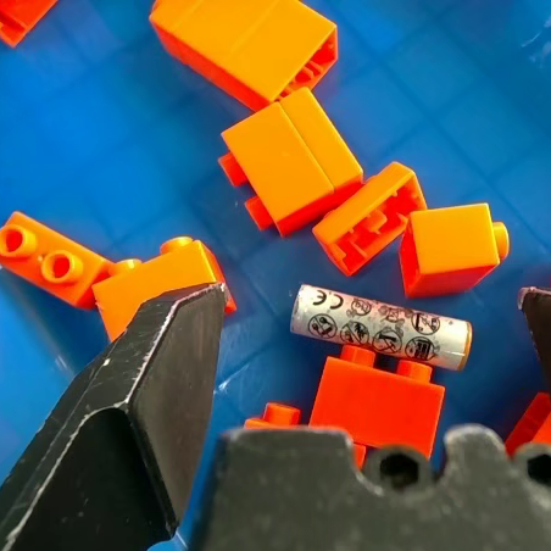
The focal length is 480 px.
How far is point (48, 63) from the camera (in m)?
0.166
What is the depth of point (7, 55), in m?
0.166
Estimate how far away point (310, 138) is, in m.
0.138
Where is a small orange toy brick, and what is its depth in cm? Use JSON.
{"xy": [32, 250], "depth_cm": 13.2}
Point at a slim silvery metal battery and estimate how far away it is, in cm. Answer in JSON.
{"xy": [329, 316], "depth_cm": 12.6}
